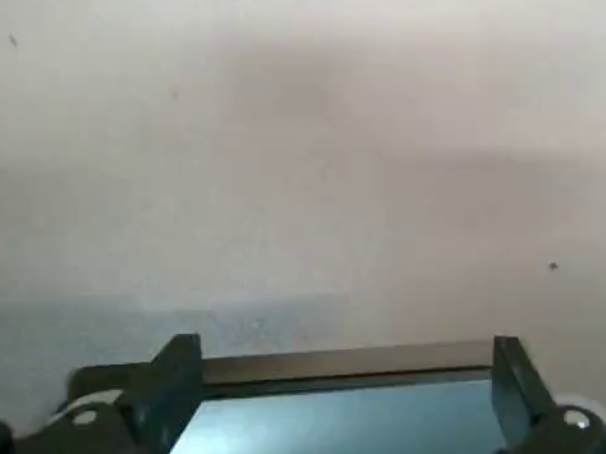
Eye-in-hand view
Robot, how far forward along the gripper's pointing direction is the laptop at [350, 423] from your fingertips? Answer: 5.4 centimetres.
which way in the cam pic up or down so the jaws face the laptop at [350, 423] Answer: Down.
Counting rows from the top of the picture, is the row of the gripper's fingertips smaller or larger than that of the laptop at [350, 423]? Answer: Smaller.
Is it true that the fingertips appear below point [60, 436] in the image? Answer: No.
